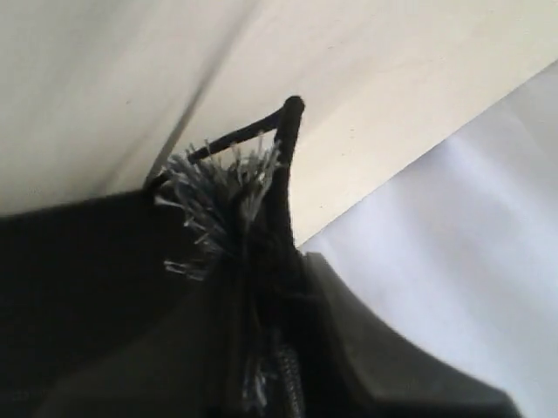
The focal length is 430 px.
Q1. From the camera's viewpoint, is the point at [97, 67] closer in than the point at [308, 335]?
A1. No.

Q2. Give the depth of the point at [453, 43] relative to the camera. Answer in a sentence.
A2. The camera is 31.0 centimetres from the point at [453, 43].

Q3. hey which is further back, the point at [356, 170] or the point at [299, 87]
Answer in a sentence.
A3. The point at [356, 170] is the farther one.

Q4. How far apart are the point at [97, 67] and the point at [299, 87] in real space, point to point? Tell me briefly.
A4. Looks like 12.5 centimetres.

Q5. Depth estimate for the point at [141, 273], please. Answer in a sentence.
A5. It's about 26.2 centimetres away.

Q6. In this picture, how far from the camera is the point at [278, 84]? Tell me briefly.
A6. About 26.4 centimetres from the camera.

